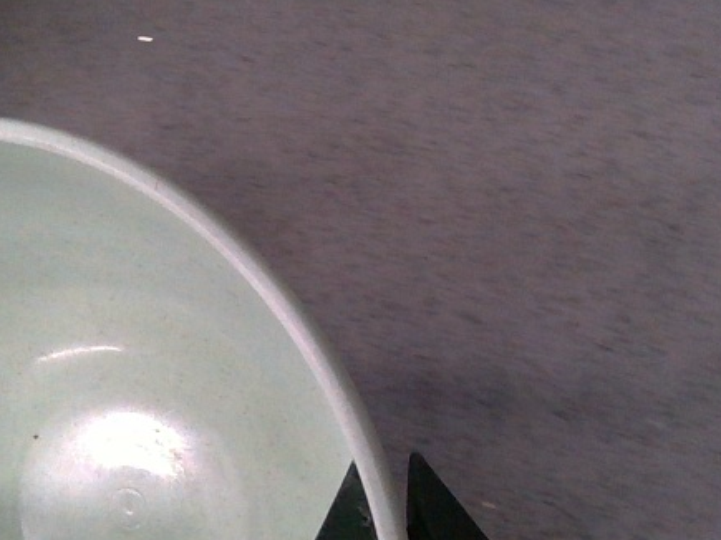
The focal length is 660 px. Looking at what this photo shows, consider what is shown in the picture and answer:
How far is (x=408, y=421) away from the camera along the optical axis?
0.242 m

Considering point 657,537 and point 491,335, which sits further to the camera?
point 491,335

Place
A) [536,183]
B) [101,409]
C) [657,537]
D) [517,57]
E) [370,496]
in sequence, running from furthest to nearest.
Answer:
[517,57]
[536,183]
[657,537]
[101,409]
[370,496]

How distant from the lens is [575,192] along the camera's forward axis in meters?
0.274

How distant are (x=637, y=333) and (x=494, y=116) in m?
0.113

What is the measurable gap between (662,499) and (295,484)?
0.151 m

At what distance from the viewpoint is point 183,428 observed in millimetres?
131

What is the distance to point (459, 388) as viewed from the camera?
0.244 metres

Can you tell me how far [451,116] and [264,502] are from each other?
217 millimetres

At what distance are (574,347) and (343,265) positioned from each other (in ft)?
0.313

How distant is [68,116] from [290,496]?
28.9cm

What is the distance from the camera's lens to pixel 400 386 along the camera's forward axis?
0.814ft

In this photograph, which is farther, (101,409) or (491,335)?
(491,335)

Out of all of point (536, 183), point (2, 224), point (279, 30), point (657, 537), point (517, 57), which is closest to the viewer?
point (2, 224)

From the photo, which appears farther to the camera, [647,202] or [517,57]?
[517,57]

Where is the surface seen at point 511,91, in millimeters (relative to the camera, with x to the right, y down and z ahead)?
(66, -78, 302)

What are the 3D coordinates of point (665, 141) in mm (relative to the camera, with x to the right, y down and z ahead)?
(122, -51, 277)

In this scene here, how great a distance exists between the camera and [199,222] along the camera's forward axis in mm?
76

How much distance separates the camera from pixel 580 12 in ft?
1.034

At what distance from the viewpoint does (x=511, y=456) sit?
23.0 cm

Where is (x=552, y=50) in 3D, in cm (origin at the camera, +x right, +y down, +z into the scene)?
(8.5, -9.7, 30.8)

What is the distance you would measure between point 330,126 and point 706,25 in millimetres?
166

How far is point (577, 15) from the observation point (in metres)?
0.314
